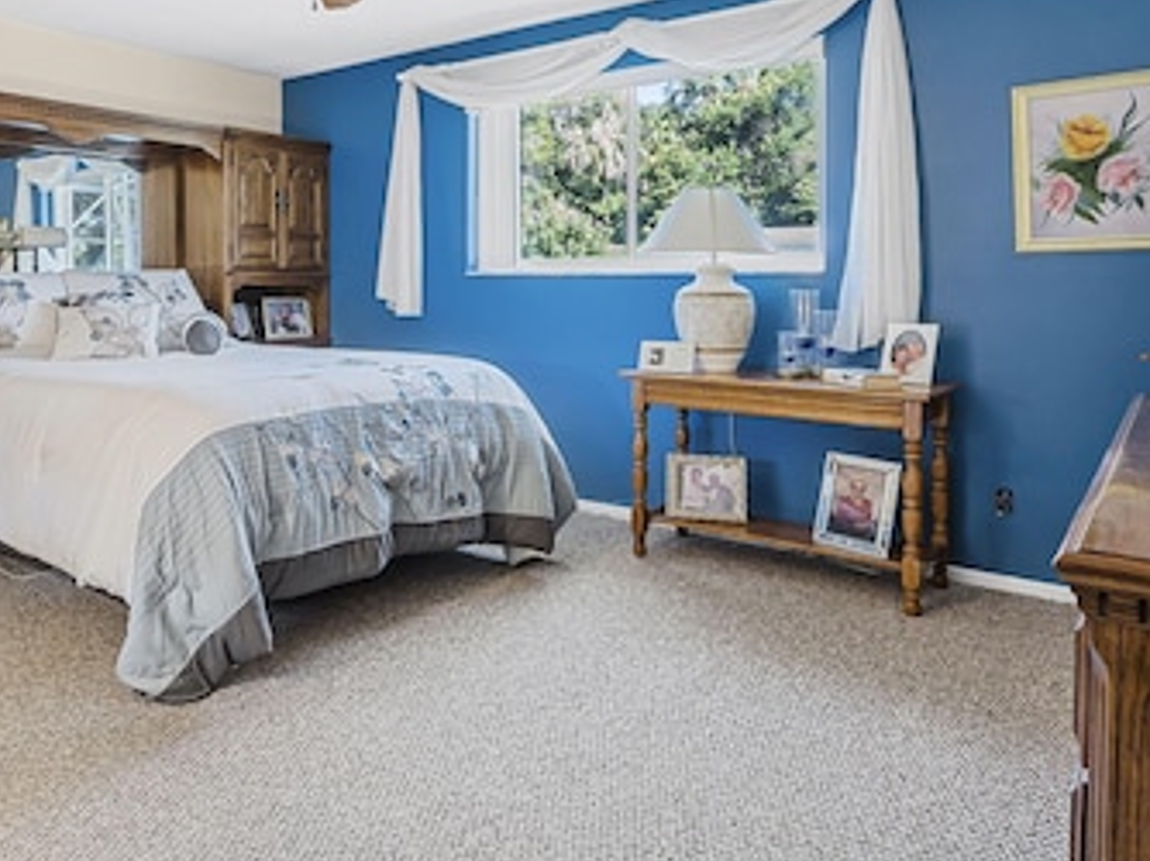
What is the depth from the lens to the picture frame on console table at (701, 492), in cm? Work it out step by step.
Edge pixels: (664, 488), (749, 488)
Physical size parallel to the image plane ≈ 32.1 cm
Size in the image = 749 - 664 = 85 px
Focal length ≈ 980 px
Depth = focal length * physical size / size in the image = 980 * 32.1 / 85 = 370.1 cm
